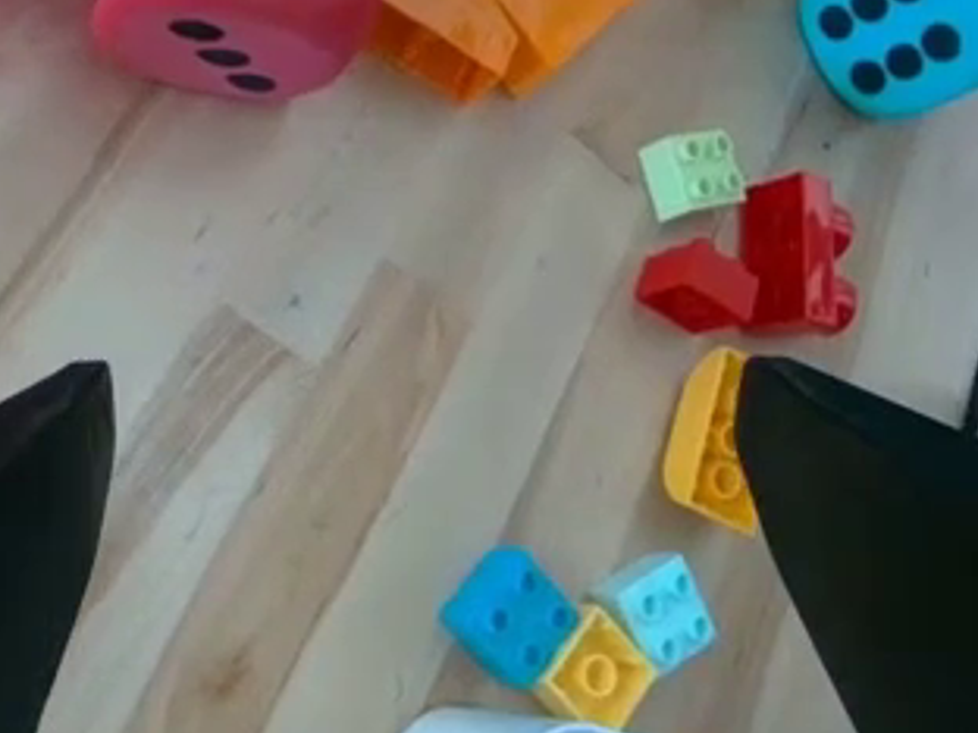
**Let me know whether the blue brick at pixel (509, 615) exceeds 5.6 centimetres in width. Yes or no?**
no

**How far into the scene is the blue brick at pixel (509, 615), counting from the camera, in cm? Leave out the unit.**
33.0

